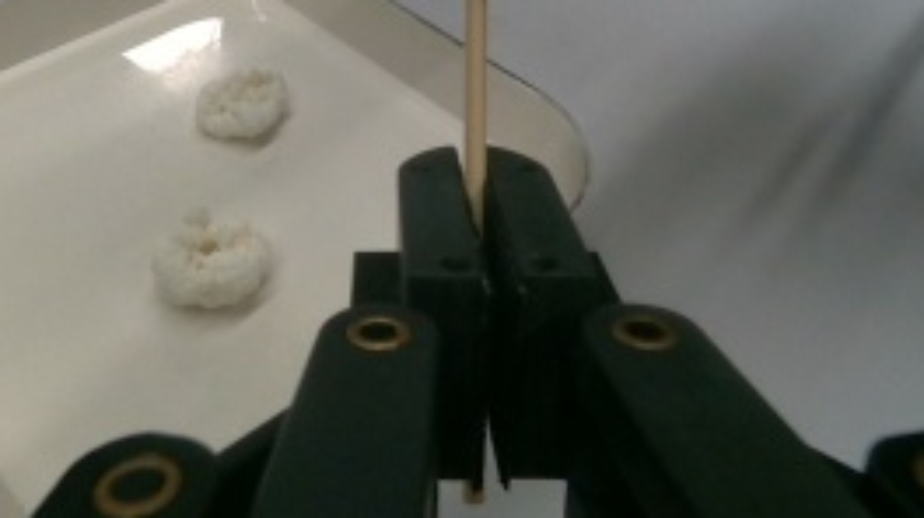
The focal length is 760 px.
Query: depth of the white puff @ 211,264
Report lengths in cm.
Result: Its depth is about 15.5 centimeters.
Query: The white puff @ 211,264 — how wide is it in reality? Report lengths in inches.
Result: Maybe 0.9 inches.
